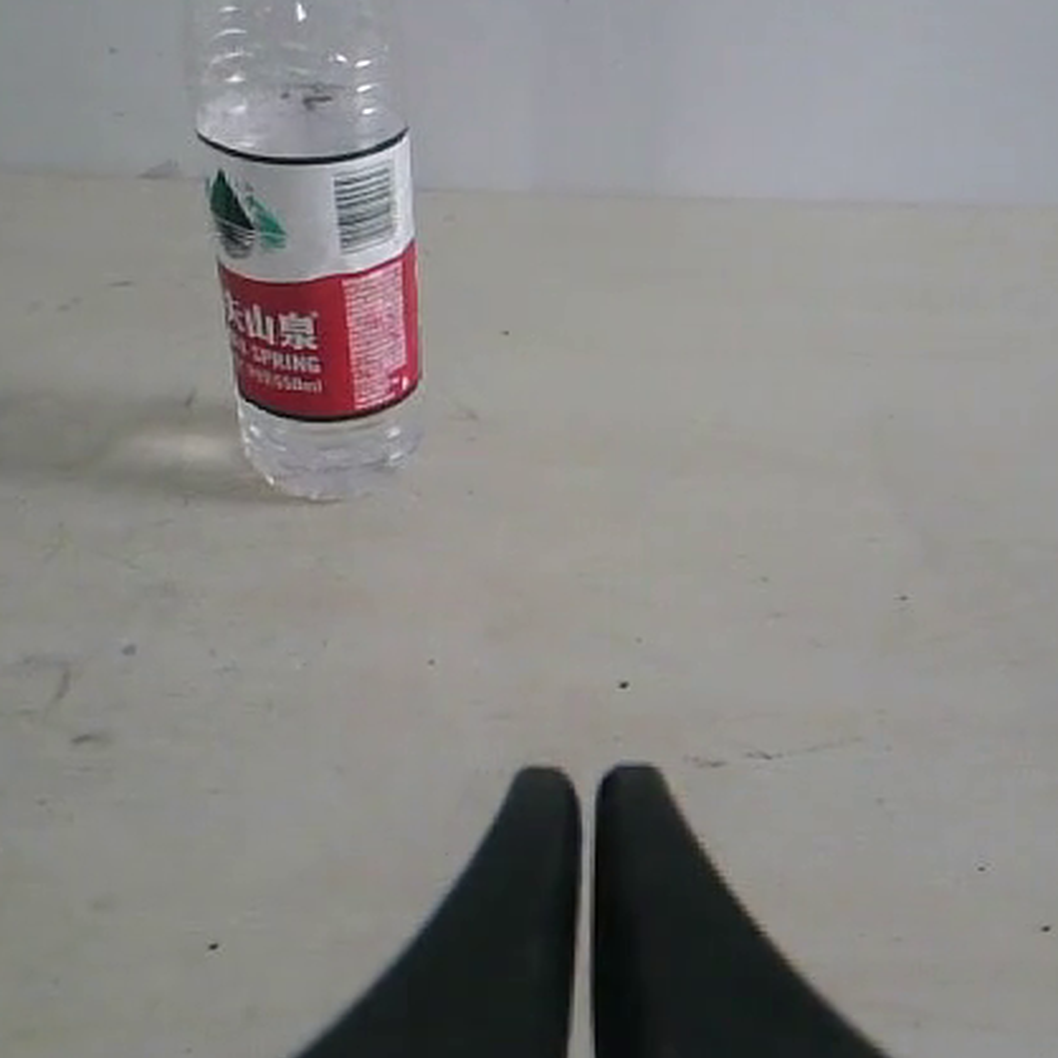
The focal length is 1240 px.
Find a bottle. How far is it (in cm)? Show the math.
Location: (297, 110)
Endpoints: (215, 237), (411, 214)
Size in the image = √((411 - 215)² + (237 - 214)²) = 197 px
Physical size ≈ 6.1 cm
Distance from the camera = focal length · physical size / size in the image = 1240 · 6.1 / 197 = 38.4 cm
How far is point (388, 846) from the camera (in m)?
0.32
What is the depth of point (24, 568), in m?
0.41
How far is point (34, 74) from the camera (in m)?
0.63
